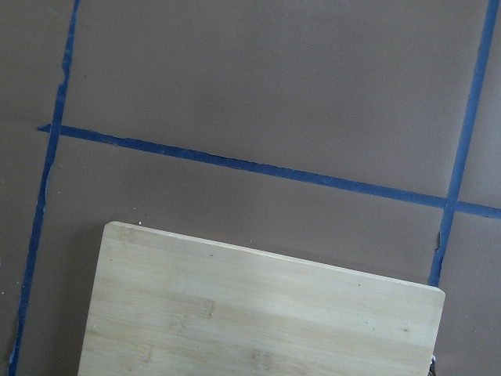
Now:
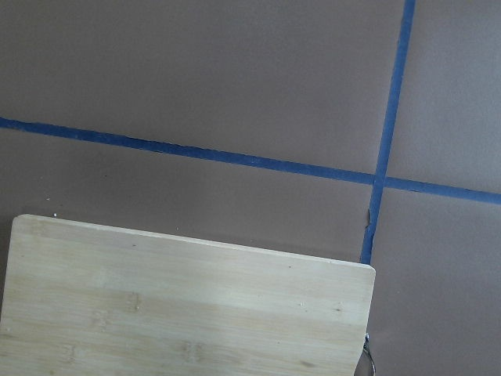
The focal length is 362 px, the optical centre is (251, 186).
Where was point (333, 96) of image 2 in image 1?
[407, 121]
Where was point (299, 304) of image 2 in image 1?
[367, 322]
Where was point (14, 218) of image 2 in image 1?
[105, 225]
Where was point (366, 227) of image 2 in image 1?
[436, 250]
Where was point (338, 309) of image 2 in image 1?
[405, 329]
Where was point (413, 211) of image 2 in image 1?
[485, 237]
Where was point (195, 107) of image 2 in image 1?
[272, 128]
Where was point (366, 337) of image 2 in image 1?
[433, 359]
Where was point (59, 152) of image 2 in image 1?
[147, 165]
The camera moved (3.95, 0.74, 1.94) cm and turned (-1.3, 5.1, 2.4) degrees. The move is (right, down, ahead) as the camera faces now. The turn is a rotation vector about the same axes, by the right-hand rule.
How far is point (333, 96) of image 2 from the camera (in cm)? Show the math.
Same point in image 1: (407, 121)
Lens distortion: small
Corrected for the turn = (407, 121) rotated by (1.3, -5.1, -2.4) degrees = (368, 109)
Shift in x = 368 - 333 = 35 px
Pixels from centre = 368 - 251 = 117 px
Depth = (focal length · move right - pixels from centre · move ahead) / shift = (362 · 3.95 - 117 · 1.94) / 35 = (1429.9 - 226.98) / 35 = 1202.92 / 35 = 34.4 cm
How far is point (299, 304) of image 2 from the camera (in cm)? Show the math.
Same point in image 1: (367, 322)
Lens distortion: small
Corrected for the turn = (367, 322) rotated by (1.3, -5.1, -2.4) degrees = (337, 305)
Shift in x = 337 - 299 = 38 px
Pixels from centre = 337 - 251 = 86 px
Depth = (focal length · move right - pixels from centre · move ahead) / shift = (362 · 3.95 - 86 · 1.94) / 38 = (1429.9 - 166.84) / 38 = 1263.06 / 38 = 33.2 cm
